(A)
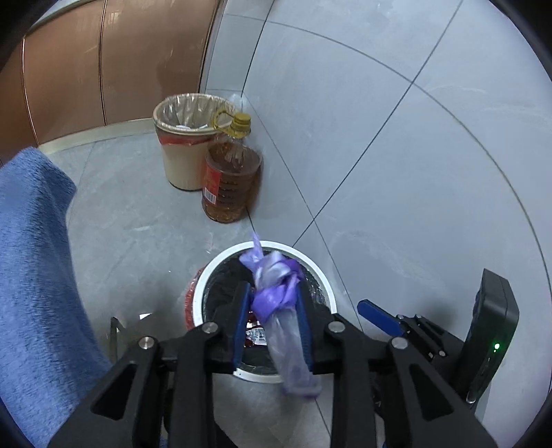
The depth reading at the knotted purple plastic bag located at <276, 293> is 5.3 in.
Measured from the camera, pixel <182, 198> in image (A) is 27.4 in away.
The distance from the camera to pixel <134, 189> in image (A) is 25.6 in.
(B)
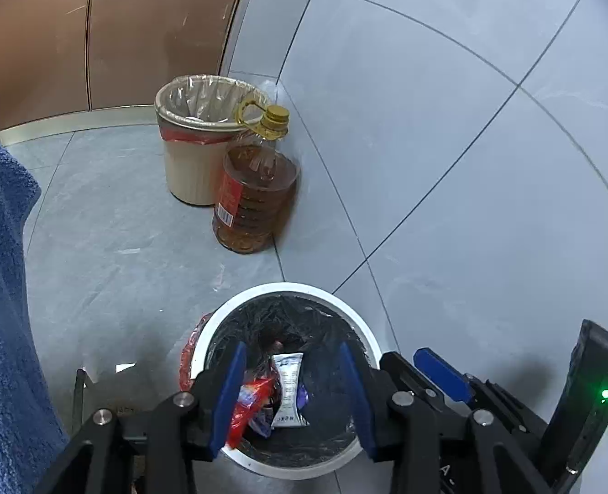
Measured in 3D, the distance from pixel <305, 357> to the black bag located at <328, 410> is 4.1 in.
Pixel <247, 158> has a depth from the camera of 21.0 in.
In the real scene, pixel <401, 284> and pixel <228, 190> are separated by 14.8 in, point to point.
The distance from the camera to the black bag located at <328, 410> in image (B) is 14.9 in.
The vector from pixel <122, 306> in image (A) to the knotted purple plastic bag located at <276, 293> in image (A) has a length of 21.7 in.
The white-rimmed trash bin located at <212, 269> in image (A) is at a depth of 13.0 in.
